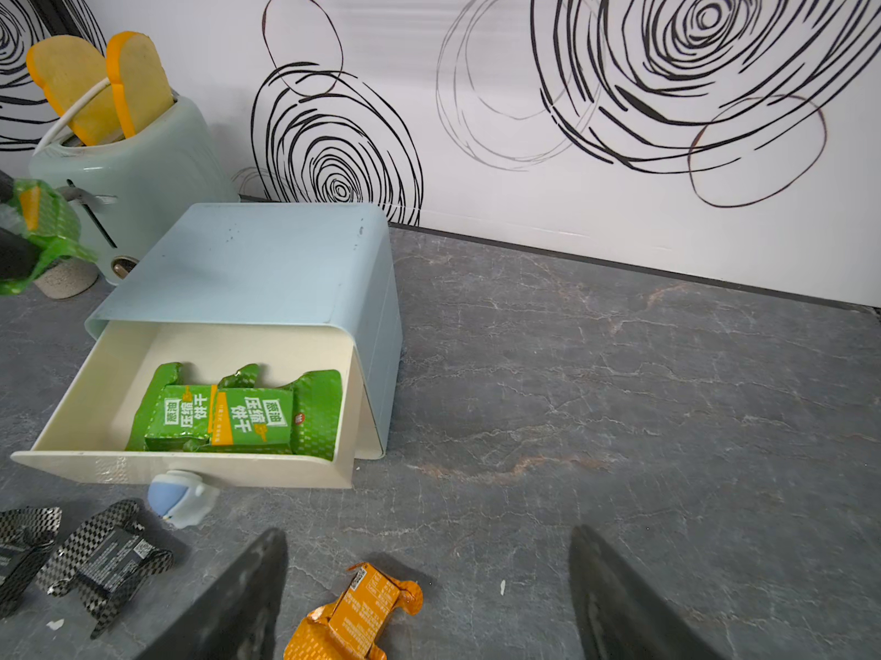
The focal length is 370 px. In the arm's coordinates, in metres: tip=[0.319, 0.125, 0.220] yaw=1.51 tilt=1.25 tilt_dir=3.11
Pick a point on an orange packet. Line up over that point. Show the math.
Orange packet: at (338, 631)
Spot straight below the gripper: (452, 651)
Error right in the picture ≈ -0.074 m
Error up in the picture ≈ 0.007 m
Picture right, in the arm's axes = (cos(yaw), sin(yaw)) = (cos(1.51), sin(1.51)) = (0.061, 0.998)
Picture up, in the arm's axes = (-sin(yaw), cos(yaw)) = (-0.998, 0.061)
Move = error right × picture right + error up × picture up = -0.074 × (0.061, 0.998) + 0.007 × (-0.998, 0.061) = (-0.011, -0.073) m
Goal = tip + move = (0.319, 0.125) + (-0.011, -0.073) = (0.308, 0.052) m
Distance to move = √((-0.011)² + (-0.073)²) = 0.074 m
Lined up already (within 0.02 m)? 0.074 ≥ 0.02, so no
